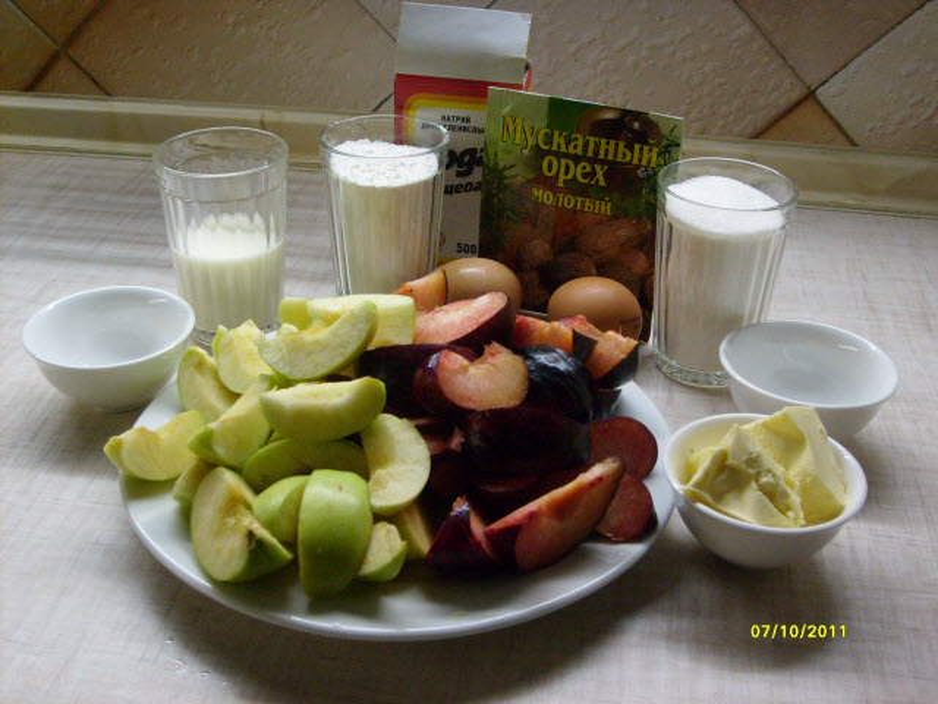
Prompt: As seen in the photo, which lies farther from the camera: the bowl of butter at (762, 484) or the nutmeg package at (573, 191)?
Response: The nutmeg package

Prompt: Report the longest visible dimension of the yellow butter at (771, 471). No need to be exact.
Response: 7 centimeters

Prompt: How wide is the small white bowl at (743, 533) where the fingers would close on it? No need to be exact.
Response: 8 centimeters

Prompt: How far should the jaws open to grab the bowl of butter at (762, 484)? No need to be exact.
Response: 9 centimeters

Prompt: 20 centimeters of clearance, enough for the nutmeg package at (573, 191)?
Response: Yes

